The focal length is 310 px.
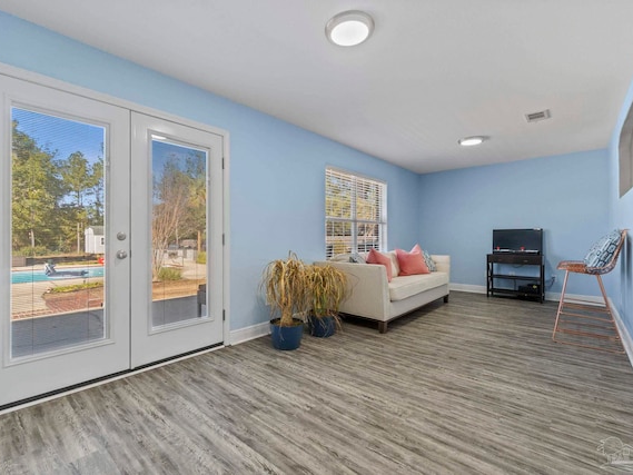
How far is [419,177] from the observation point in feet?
22.1

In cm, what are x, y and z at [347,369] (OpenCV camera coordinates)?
(24, 105, 250)

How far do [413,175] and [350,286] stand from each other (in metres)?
3.80

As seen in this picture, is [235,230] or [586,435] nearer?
[586,435]

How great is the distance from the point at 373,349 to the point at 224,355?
1.36 m

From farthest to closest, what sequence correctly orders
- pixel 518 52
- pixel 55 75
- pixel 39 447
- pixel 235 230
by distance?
pixel 235 230, pixel 518 52, pixel 55 75, pixel 39 447

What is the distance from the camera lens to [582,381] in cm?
233

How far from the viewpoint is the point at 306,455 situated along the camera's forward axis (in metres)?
1.52

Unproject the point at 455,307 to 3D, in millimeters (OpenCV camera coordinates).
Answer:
(2034, 1030, 4715)

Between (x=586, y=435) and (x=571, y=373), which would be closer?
(x=586, y=435)

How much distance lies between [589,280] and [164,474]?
6.06 m

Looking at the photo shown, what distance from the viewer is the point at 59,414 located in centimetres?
180

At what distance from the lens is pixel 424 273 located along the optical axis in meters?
4.63

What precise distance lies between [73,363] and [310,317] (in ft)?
6.54

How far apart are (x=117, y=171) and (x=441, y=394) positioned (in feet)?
9.11

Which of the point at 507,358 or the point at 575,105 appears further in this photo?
the point at 575,105

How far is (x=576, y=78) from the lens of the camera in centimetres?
275

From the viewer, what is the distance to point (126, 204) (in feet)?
7.64

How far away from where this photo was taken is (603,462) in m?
1.50

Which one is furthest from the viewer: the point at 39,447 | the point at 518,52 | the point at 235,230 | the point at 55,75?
the point at 235,230

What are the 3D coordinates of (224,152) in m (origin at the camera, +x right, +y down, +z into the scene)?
(-0.89, -0.81, 2.98)

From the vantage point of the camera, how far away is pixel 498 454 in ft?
5.07

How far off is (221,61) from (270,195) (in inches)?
54.6
